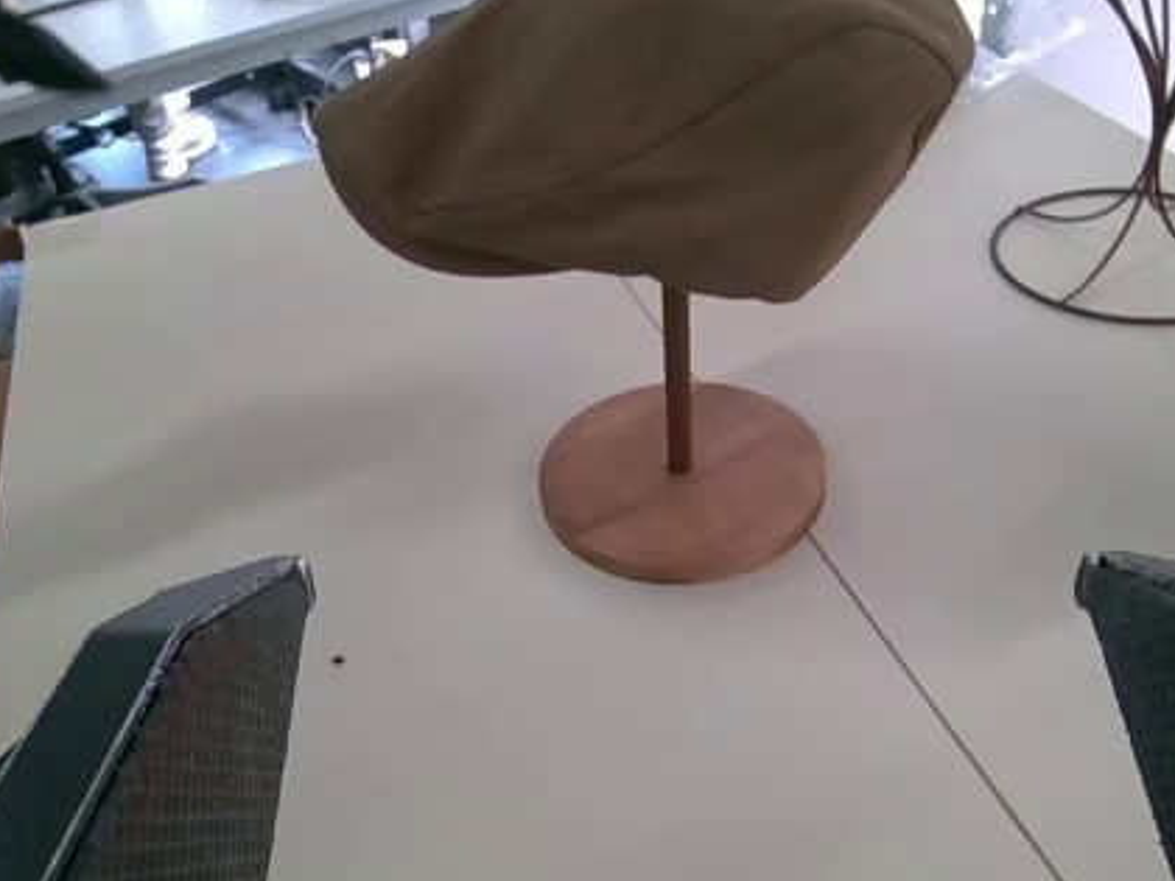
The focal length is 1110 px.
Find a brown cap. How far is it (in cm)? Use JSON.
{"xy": [695, 96], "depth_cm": 36.2}
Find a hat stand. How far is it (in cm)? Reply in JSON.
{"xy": [681, 479], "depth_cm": 54.4}
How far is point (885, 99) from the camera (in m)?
0.37
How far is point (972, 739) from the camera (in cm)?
42.7
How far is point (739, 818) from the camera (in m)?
0.41
